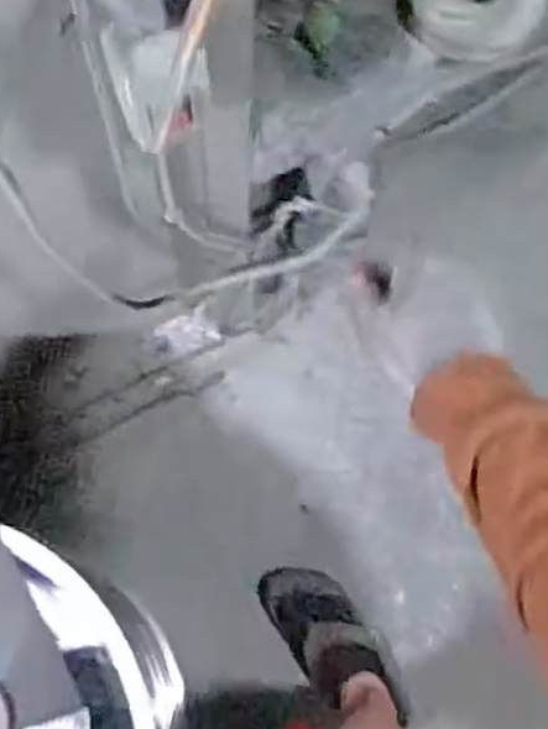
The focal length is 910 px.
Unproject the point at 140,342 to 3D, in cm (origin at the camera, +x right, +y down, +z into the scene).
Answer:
(-18.7, -3.1, 126.0)

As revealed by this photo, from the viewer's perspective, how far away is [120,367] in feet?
4.103

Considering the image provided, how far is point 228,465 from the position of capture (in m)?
1.310

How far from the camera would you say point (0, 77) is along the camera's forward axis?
0.616 m

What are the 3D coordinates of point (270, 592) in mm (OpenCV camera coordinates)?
(-7, 299, 1234)

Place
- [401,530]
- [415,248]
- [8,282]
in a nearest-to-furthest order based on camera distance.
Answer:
[8,282], [401,530], [415,248]

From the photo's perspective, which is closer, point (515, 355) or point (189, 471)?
point (189, 471)

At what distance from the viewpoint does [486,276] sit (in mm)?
1471

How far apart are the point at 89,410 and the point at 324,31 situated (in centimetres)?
64.5

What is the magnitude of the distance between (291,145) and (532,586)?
19.44 inches

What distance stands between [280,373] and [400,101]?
0.536 m

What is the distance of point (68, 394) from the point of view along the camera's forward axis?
1214 mm

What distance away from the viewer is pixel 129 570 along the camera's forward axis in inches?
49.97

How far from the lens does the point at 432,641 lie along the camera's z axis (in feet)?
3.945

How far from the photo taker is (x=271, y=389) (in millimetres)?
1306

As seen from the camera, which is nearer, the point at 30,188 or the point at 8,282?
the point at 30,188

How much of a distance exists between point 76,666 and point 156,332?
1.722 feet

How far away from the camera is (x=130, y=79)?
1.789 feet

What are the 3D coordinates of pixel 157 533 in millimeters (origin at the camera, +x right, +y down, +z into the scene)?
(-164, 234, 1286)

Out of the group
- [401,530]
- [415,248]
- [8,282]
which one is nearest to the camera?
[8,282]

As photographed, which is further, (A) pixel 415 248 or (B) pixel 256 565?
(A) pixel 415 248

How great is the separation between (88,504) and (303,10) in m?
0.743

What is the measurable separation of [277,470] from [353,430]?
121mm
